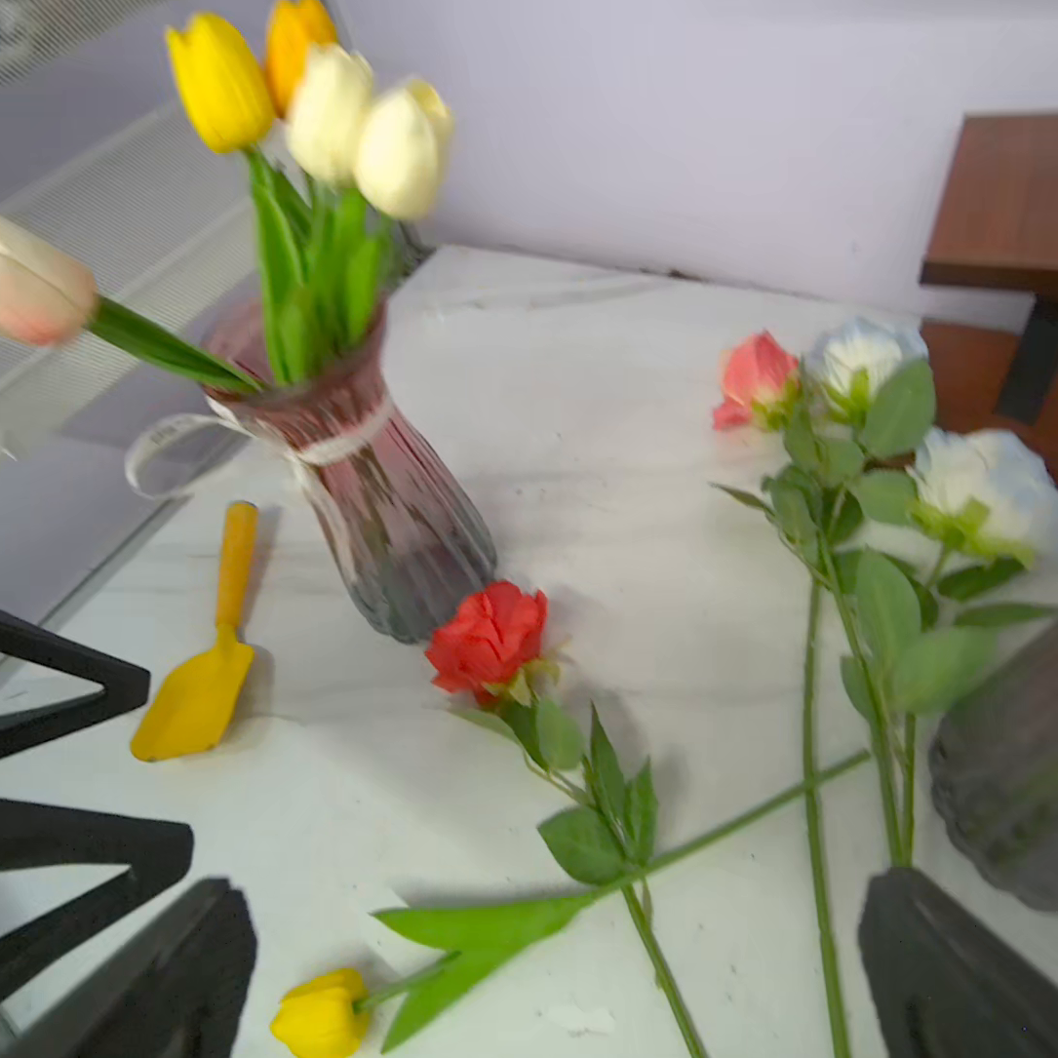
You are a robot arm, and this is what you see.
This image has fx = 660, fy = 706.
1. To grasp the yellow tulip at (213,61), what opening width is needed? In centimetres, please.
Width-wise, the yellow tulip at (213,61) comes in at 3.3 centimetres.
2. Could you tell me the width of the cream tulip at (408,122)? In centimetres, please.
The real-world width of the cream tulip at (408,122) is close to 3.2 centimetres.
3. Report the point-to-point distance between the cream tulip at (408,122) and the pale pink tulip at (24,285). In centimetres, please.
A string stretched from the cream tulip at (408,122) to the pale pink tulip at (24,285) would measure 14.4 centimetres.
